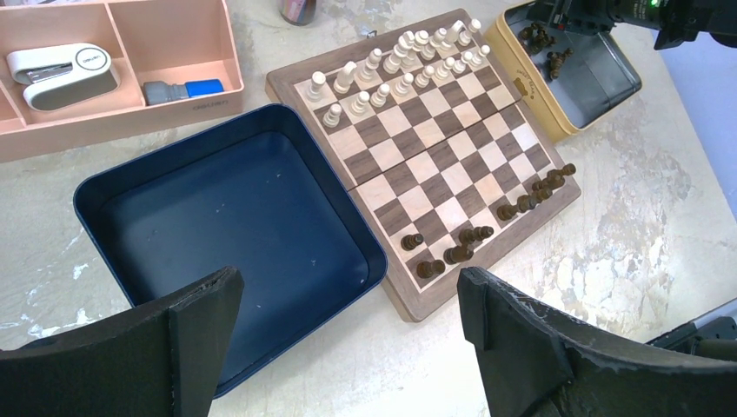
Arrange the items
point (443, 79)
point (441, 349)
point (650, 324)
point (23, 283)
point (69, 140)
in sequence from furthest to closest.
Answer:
point (650, 324), point (443, 79), point (441, 349), point (69, 140), point (23, 283)

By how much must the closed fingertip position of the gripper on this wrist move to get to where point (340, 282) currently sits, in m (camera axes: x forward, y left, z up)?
(0.213, 0.025, -0.043)

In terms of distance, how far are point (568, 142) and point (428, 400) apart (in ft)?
1.285

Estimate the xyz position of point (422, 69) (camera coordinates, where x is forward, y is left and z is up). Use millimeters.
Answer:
(435, -57, 167)

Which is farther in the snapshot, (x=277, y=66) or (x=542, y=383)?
(x=277, y=66)

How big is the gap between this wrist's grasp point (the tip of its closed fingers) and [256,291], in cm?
21.5

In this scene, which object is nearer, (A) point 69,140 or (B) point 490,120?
(A) point 69,140

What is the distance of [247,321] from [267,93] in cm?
22.7

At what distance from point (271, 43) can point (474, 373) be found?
413 mm

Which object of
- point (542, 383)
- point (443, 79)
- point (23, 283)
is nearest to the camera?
point (542, 383)

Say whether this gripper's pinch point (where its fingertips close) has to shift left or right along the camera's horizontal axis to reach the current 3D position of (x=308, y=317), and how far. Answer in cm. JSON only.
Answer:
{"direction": "left", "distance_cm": 5.2}

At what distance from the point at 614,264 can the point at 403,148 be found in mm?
335

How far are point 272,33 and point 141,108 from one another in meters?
0.172

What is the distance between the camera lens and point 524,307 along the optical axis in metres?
0.099

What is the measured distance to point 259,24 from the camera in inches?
15.98

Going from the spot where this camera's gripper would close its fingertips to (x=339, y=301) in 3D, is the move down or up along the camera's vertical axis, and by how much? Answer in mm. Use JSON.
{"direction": "down", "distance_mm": 60}

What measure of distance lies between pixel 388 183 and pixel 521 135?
19.7 centimetres

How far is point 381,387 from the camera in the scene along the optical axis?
352 millimetres

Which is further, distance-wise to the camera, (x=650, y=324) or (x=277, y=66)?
(x=650, y=324)

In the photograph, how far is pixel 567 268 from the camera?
18.28 inches

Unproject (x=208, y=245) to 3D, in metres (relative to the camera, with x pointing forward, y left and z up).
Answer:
(0.331, 0.147, -0.029)

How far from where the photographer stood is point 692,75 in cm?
66.7

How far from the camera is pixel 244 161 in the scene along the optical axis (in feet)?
1.180

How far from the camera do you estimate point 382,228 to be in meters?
0.365

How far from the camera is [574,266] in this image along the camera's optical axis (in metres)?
0.469

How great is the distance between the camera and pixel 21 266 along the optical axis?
28.3 cm

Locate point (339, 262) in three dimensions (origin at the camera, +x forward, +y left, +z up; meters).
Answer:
(0.366, 0.034, -0.049)
